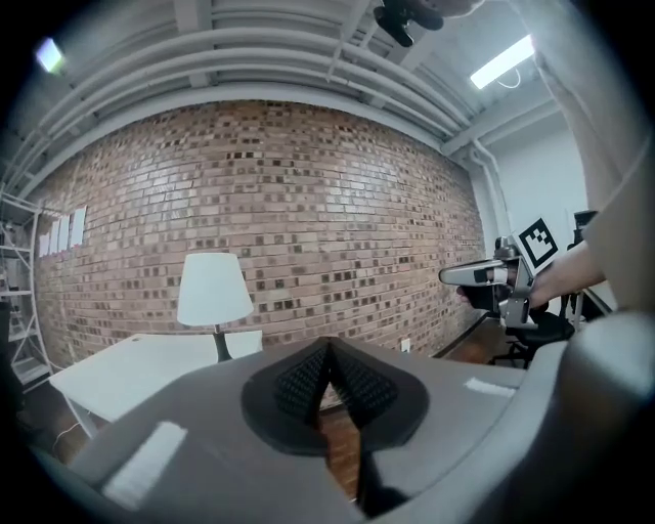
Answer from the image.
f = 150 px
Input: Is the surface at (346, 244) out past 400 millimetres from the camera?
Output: yep
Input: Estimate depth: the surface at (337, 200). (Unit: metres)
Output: 0.942 metres
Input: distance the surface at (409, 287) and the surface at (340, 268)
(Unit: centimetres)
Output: 61.6 centimetres
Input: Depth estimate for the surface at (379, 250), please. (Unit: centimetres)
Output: 102.7 centimetres
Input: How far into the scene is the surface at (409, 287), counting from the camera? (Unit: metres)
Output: 1.111 metres
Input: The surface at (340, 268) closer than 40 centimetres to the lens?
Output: nope
